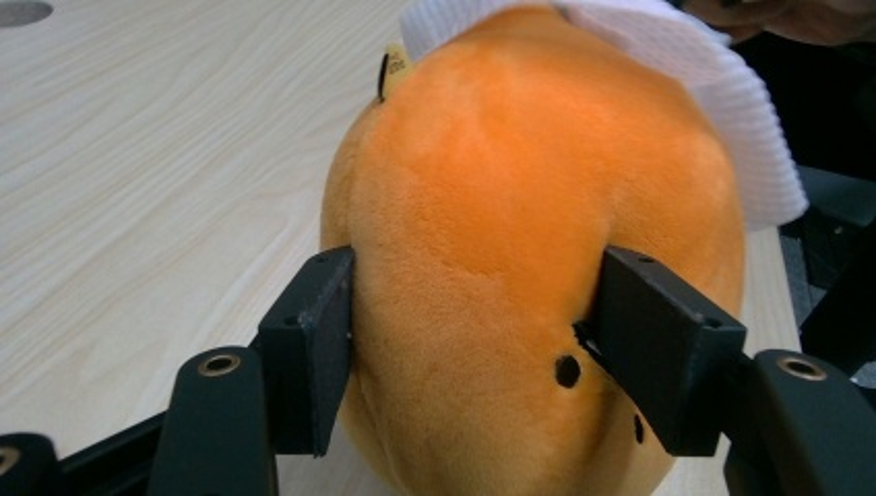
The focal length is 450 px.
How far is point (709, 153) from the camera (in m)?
0.094
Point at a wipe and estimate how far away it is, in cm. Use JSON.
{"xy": [664, 38], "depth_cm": 10.4}
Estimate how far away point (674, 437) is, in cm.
6.9
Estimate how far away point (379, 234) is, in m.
0.090
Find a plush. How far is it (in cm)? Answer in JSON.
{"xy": [536, 153], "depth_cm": 8.8}
